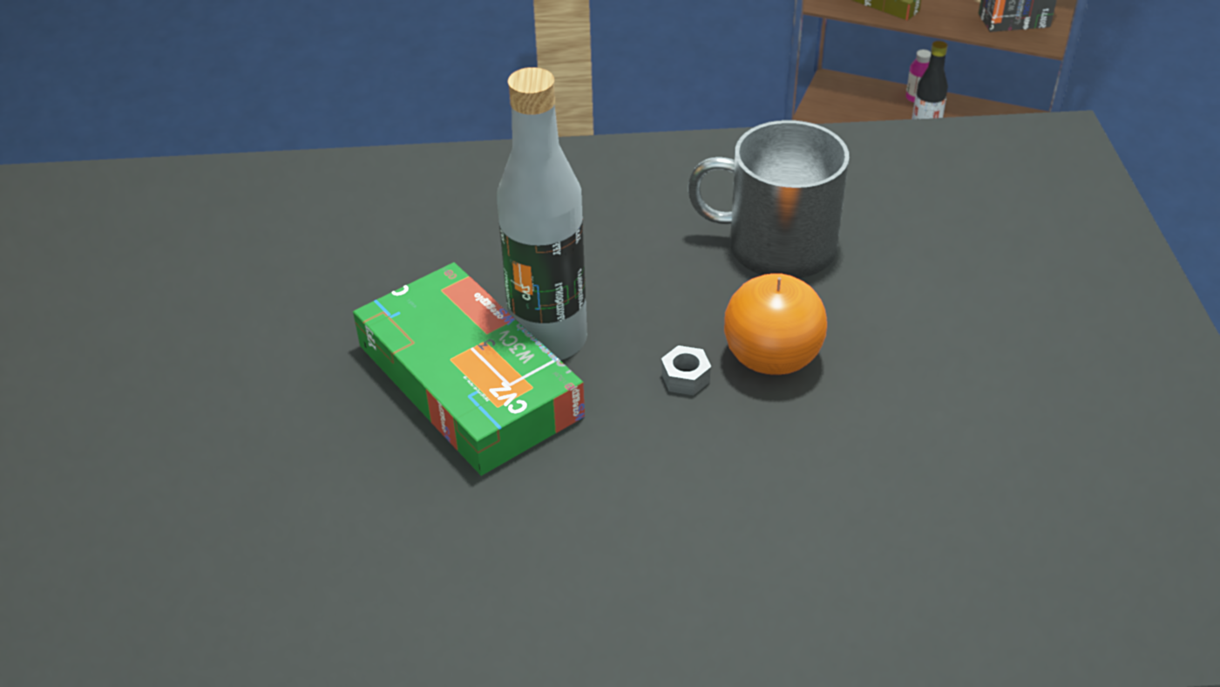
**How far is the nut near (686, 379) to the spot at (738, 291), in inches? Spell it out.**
three inches

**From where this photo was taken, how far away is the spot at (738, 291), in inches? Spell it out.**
thirty-nine inches

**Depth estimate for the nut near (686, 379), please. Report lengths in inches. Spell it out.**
thirty-nine inches

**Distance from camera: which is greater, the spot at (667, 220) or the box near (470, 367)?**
the spot at (667, 220)

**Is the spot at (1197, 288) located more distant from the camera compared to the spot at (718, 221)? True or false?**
true

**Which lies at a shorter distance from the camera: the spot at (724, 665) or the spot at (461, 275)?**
the spot at (724, 665)

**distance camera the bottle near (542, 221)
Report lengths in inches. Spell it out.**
thirty-seven inches

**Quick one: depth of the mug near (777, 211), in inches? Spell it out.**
forty-one inches

